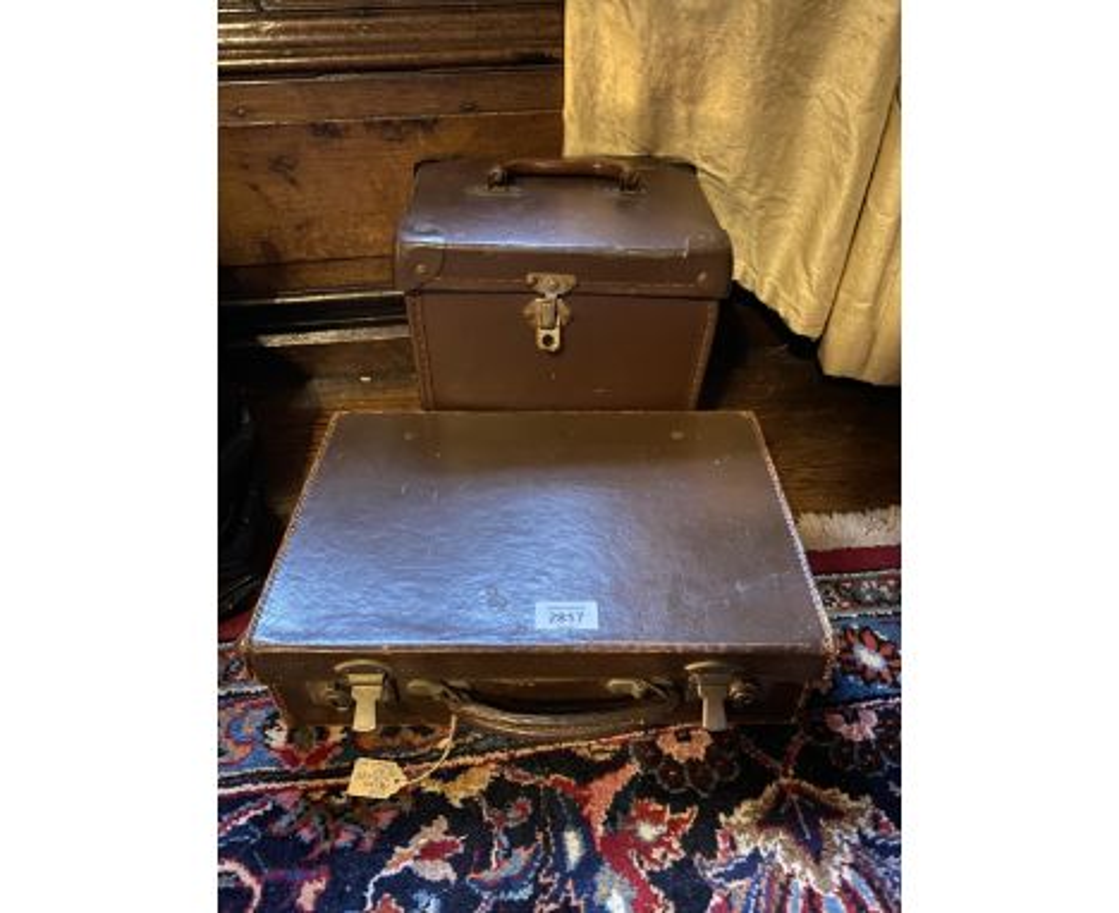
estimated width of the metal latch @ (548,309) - 3 cm
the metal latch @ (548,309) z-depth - 92 cm
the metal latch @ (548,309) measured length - 6 cm
